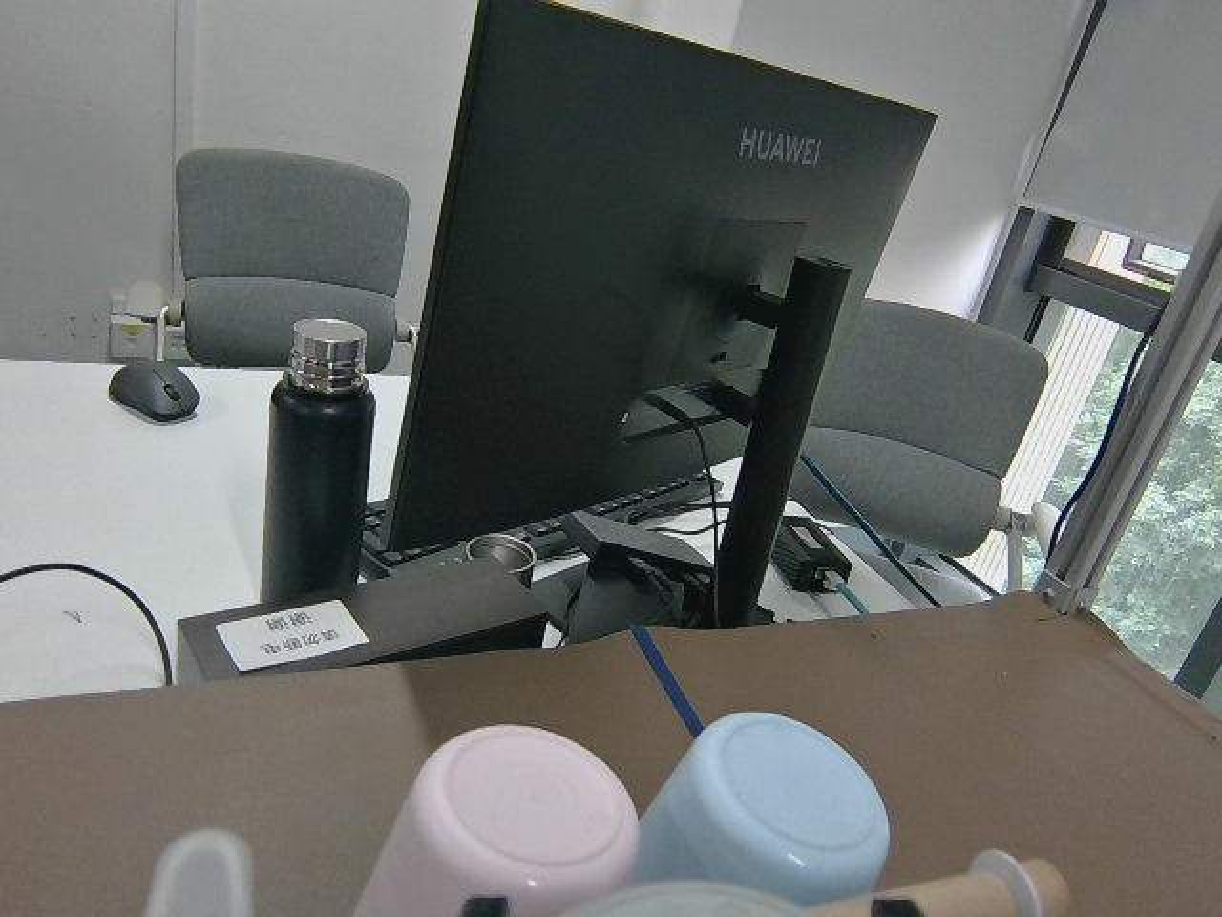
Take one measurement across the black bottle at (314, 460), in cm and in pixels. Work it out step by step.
Physical size ≈ 6.7 cm
Endpoints: (267, 458), (366, 464)
Apparent size = √((366 − 267)² + (464 − 458)²) = 99 px
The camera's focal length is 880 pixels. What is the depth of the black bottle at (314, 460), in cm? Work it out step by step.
Depth = focal length × physical size / apparent size = 880 × 6.7 / 99 = 59.6 cm
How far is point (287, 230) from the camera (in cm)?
177.6
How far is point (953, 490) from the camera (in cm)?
160.6
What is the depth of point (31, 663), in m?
0.574
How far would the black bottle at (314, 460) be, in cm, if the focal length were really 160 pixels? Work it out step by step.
Depth = focal length × physical size / apparent size = 160 × 6.7 / 99 = 10.8 cm
